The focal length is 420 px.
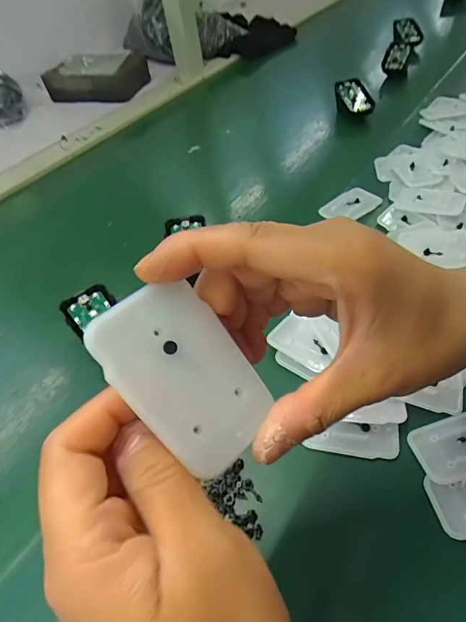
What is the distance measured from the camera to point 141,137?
81.5 cm

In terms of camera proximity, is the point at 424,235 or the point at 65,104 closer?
the point at 424,235

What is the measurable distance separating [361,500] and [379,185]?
367 millimetres

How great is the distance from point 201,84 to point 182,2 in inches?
4.88

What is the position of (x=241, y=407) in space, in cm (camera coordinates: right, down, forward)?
(0.3, 3.6, 15.6)

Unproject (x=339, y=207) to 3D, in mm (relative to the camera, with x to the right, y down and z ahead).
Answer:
(122, -118, 480)

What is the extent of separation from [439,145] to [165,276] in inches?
19.62

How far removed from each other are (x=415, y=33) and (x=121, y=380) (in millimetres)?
893

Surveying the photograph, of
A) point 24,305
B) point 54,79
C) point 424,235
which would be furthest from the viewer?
point 24,305

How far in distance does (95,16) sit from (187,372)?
1.054 m

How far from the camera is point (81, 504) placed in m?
0.125

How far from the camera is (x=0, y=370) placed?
905 millimetres

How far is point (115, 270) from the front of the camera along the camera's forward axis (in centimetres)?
96.0

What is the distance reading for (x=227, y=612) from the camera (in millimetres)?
115

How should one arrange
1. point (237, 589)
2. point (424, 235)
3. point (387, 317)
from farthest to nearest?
1. point (424, 235)
2. point (387, 317)
3. point (237, 589)

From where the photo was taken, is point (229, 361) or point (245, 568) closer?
point (245, 568)

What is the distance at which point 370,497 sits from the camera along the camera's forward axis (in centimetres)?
28.1

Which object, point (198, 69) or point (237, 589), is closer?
point (237, 589)

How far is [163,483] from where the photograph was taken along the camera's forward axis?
0.442 feet

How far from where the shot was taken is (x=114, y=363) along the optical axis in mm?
143

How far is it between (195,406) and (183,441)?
1.3cm

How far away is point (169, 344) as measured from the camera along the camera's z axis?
0.151 m

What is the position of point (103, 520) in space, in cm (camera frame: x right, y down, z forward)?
(-3.8, 6.2, 12.6)
